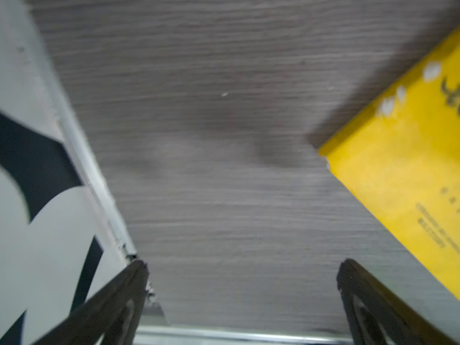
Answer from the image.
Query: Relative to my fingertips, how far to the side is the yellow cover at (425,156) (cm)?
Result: 8.3 cm to the right
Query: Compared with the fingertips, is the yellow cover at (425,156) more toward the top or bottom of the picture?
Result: top
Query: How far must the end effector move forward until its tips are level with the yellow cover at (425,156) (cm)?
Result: about 1.9 cm
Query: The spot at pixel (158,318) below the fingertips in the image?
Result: yes
